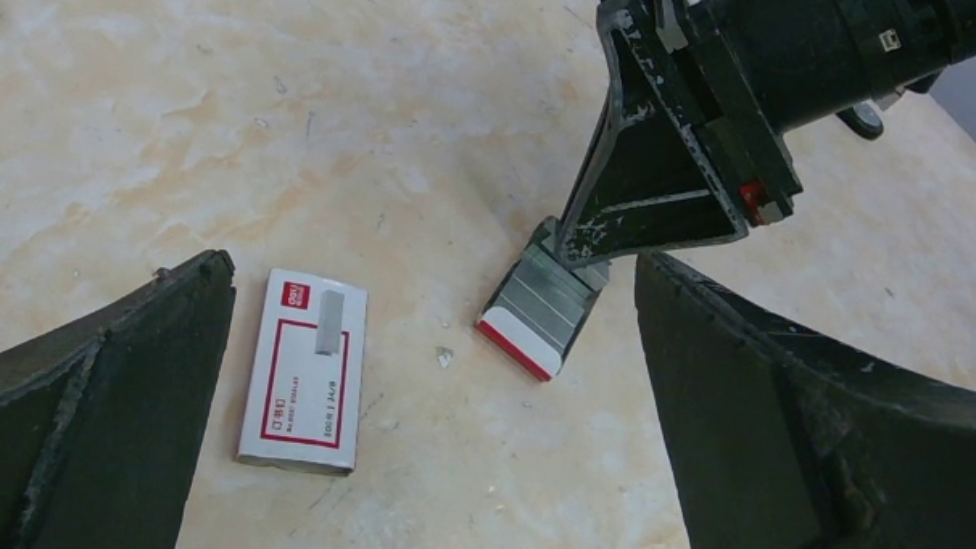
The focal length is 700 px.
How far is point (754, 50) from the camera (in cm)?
22.4
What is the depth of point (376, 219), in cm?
30.5
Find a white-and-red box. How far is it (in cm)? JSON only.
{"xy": [298, 435], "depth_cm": 22.8}
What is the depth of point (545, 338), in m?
0.294
